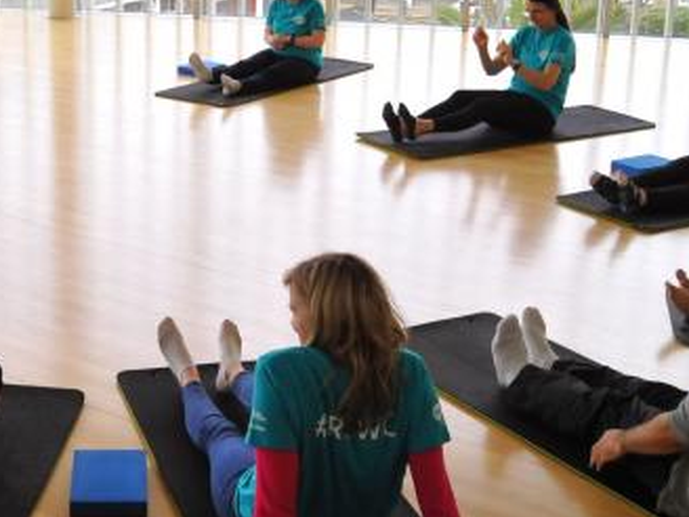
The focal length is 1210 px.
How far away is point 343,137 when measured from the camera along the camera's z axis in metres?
6.37

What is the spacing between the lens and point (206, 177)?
18.2ft

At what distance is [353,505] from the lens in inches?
98.8

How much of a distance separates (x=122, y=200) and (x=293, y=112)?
1.93 meters

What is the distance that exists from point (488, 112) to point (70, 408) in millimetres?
3576

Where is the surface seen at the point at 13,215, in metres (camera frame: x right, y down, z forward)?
(-1.37, -0.17, 4.91)

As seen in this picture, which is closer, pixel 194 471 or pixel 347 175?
pixel 194 471

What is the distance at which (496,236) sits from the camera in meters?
4.98

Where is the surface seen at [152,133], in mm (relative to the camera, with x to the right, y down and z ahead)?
(-1003, -653, 6261)

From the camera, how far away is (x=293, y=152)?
19.8 feet

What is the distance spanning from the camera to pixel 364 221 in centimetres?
508

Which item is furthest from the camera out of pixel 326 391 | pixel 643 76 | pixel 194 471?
pixel 643 76

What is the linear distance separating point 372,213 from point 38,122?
86.5 inches

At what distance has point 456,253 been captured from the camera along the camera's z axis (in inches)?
188

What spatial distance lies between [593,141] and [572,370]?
10.4 feet

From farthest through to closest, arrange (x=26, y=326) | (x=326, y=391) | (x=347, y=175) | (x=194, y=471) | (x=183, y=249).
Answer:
(x=347, y=175) > (x=183, y=249) > (x=26, y=326) > (x=194, y=471) > (x=326, y=391)

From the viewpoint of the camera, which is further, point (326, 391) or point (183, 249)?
point (183, 249)

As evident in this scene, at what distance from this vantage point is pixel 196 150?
599cm

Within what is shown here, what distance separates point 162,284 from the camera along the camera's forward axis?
4.27 metres

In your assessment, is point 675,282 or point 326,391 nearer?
point 326,391

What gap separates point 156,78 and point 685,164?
3453 mm

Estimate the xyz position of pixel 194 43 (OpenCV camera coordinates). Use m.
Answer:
(-1.09, -1.57, 8.72)

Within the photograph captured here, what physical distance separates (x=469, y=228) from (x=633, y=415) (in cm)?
198
